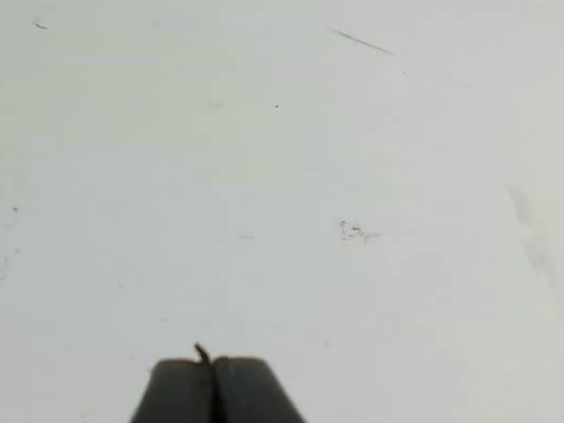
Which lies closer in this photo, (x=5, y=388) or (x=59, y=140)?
(x=5, y=388)

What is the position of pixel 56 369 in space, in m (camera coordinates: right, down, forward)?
(-0.070, 0.049, 0.299)

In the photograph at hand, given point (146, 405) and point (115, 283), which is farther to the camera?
point (115, 283)

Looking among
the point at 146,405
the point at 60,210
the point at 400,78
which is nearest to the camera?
the point at 146,405

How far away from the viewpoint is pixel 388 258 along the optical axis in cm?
35.3

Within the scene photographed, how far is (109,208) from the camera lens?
0.363 meters

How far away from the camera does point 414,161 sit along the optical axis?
0.400 meters

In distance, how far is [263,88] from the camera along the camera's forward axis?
0.437 meters

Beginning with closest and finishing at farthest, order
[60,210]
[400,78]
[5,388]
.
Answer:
[5,388] → [60,210] → [400,78]

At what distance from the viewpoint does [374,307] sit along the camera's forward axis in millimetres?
332

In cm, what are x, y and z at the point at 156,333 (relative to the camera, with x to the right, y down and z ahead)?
(-4.0, 3.9, 31.4)

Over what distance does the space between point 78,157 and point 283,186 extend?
8.4 centimetres

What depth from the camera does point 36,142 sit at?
1.289 feet

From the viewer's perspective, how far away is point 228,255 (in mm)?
347

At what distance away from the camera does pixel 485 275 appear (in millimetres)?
350

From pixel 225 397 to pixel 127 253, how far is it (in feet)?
0.806

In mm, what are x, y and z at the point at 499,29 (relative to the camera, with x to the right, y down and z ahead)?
(107, -91, 496)

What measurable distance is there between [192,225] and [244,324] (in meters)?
0.053

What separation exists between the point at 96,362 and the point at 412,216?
13.4 centimetres

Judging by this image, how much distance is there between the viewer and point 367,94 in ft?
1.442

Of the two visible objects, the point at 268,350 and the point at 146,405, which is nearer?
the point at 146,405

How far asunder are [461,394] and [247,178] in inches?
4.89

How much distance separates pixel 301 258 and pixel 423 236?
4.7 cm
